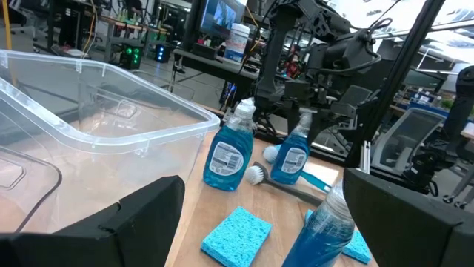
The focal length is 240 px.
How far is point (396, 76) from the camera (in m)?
0.695
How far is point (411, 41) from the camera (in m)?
0.661
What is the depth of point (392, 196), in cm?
7.6
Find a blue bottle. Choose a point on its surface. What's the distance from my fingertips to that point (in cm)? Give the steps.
Where the fingertips would meet: at (261, 178), depth ≈ 11.0 cm
Blue bottle: at (292, 156), depth ≈ 50.1 cm
Ahead = object depth - fingertip depth = 50.1 - 11.0 = 39.1 cm
Right of the fingertips ≈ 10.1 cm
Down from the fingertips ≈ 2.4 cm
Straight-line distance = sqrt(ahead^2 + right^2 + down^2) = sqrt(39.1^2 + 10.1^2 + 2.4^2) = 40.5 cm
